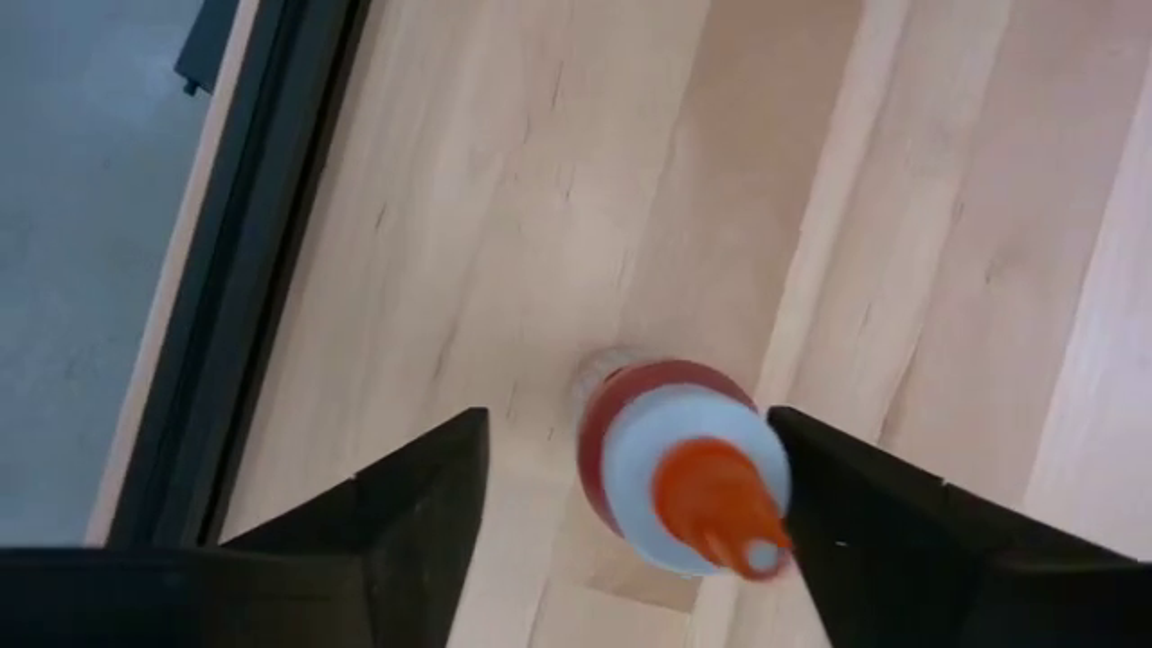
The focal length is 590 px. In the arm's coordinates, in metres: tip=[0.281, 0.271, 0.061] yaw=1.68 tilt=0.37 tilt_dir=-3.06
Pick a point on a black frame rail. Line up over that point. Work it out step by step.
Black frame rail: pixel (306, 29)
Where the gripper would land: (635, 431)
Gap right in the image ≈ -0.088 m
Gap up in the image ≈ 0.107 m
Image right, in the arm's axes = (cos(yaw), sin(yaw)) = (cos(1.68), sin(1.68)) = (-0.109, 0.994)
Image up, in the arm's axes = (-sin(yaw), cos(yaw)) = (-0.994, -0.109)
Move = gap right * image right + gap up * image up = -0.088 * (-0.109, 0.994) + 0.107 * (-0.994, -0.109) = (-0.097, -0.099) m
Goal = tip + move = (0.281, 0.271) + (-0.097, -0.099) = (0.184, 0.172) m
Length of the move = sqrt((-0.097)^2 + (-0.099)^2) = 0.139 m
Lined up to begin with (within 0.02 m)? 0.139 >= 0.02, so no
